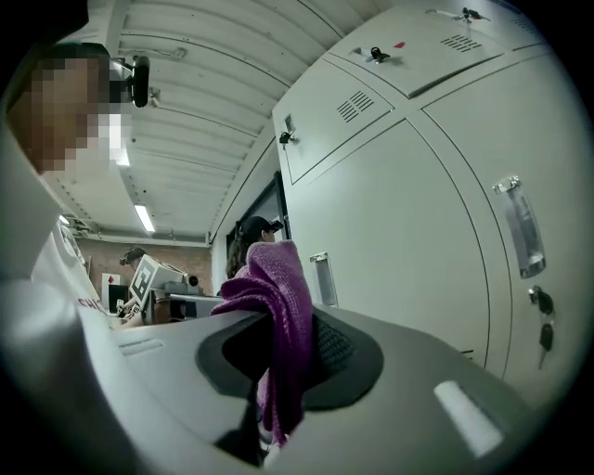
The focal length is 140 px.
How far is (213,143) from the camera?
1.51m

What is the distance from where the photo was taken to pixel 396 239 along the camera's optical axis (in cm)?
16.2

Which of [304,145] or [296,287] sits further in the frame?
[304,145]

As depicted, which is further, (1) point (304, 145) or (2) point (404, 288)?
(1) point (304, 145)

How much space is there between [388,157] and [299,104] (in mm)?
370

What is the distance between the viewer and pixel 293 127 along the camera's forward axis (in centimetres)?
35.8

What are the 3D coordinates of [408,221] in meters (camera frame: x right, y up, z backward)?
(0.147, 0.017, -0.152)

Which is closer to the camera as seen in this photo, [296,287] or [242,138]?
[296,287]

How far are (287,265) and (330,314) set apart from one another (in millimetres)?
44

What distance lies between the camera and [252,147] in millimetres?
1734

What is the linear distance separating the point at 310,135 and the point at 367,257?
306mm

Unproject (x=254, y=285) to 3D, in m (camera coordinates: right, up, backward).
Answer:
(-0.027, -0.034, -0.089)

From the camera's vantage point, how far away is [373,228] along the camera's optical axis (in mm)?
187

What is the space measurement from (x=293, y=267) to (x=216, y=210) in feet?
11.52

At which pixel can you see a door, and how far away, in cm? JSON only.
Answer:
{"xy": [408, 223], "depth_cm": 15.2}

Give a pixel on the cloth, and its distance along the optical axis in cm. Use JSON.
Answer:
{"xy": [284, 298], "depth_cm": 8.1}

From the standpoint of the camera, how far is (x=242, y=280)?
0.09 m

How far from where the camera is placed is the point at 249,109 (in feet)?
4.06

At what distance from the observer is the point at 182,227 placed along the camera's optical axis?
3.41 meters
